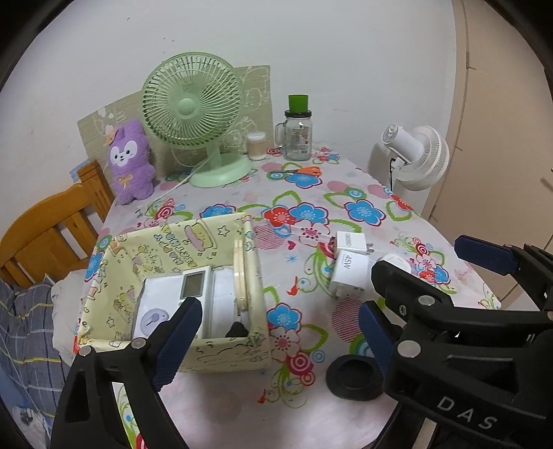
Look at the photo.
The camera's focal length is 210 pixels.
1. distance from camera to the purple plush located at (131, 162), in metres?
About 0.421 m from the camera.
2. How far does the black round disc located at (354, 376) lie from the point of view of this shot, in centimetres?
18.6 cm.
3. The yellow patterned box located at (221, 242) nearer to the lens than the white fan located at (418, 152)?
Yes.
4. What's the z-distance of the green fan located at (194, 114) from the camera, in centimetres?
Estimated at 32.4 cm.
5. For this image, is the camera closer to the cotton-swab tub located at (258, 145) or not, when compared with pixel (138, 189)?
No.
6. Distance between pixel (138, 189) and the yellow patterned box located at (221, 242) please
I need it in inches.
Roughly 15.1 in in a straight line.
